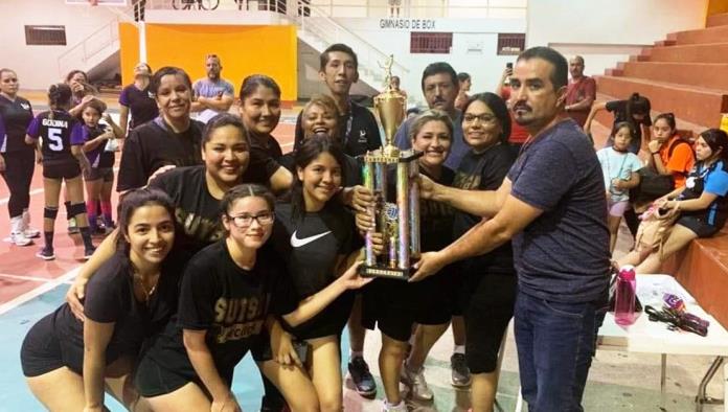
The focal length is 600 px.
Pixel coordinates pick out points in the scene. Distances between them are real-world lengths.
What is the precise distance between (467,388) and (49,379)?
7.41 feet

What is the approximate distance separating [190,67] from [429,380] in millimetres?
17441

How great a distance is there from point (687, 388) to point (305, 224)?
8.54 ft

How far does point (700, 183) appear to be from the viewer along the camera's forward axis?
4.23 metres

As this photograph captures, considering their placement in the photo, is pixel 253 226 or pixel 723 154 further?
pixel 723 154

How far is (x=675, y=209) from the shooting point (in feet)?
13.8

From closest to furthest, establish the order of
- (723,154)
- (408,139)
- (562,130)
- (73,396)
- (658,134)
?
(562,130) → (73,396) → (408,139) → (723,154) → (658,134)

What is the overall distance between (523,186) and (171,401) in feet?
5.43

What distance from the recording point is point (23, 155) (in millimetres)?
6059

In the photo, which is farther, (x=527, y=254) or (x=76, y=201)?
(x=76, y=201)

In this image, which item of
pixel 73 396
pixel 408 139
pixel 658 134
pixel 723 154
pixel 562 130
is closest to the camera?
pixel 562 130

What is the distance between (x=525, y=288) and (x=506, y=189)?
0.40 meters

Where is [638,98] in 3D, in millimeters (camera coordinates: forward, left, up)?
(5727, -2614, 1021)

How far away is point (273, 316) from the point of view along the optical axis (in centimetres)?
267

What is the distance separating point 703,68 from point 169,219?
793cm

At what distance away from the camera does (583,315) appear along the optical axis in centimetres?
223

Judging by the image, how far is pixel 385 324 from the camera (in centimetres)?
300

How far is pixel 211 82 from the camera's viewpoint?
7.38m

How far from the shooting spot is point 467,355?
9.40ft

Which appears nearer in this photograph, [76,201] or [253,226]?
[253,226]

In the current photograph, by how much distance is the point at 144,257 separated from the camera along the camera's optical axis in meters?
2.37

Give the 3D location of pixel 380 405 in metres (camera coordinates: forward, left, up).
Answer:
(3.45, -0.09, -1.14)

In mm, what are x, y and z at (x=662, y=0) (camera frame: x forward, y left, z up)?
(16438, -8162, 5618)
